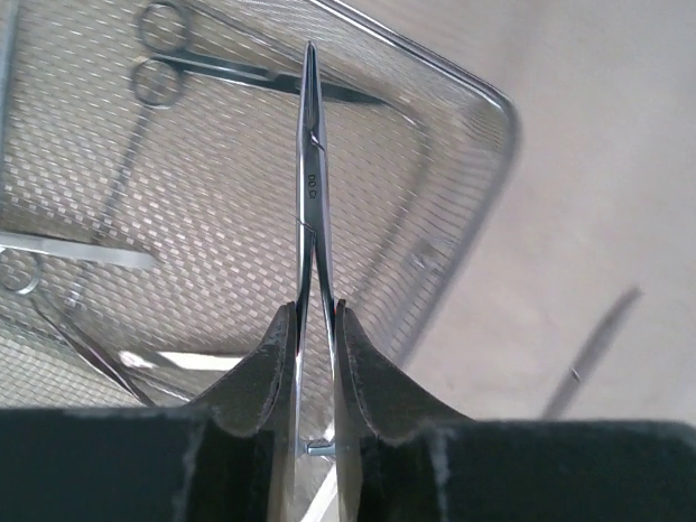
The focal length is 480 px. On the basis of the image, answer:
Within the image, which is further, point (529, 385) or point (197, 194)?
point (529, 385)

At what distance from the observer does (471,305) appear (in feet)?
0.983

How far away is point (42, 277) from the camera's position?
27.0 centimetres

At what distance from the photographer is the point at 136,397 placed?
0.290 m

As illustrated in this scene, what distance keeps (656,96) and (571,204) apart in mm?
74

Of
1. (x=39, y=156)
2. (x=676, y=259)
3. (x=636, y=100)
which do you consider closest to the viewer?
(x=39, y=156)

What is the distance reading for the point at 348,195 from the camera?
0.903 feet

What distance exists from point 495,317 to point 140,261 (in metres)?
0.216

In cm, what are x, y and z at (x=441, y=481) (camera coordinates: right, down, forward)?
(0.7, 1.6, 3.5)

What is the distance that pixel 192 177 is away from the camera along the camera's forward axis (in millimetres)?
265

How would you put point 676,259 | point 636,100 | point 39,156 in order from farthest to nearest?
point 676,259, point 636,100, point 39,156

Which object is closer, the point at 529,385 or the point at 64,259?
the point at 64,259

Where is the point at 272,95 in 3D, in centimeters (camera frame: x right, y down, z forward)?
(-4.1, -8.9, 25.7)

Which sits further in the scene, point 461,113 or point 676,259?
point 676,259

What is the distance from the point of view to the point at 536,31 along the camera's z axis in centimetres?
26.3

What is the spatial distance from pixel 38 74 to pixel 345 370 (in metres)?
0.251

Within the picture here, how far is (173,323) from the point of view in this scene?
0.285 metres

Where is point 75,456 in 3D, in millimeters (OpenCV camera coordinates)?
(-18, 13, 30)

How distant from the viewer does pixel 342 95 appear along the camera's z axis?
0.261 meters

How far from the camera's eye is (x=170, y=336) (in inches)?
11.29

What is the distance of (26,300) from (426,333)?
240 millimetres

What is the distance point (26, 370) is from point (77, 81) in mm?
175

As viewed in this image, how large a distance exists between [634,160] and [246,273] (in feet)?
0.771
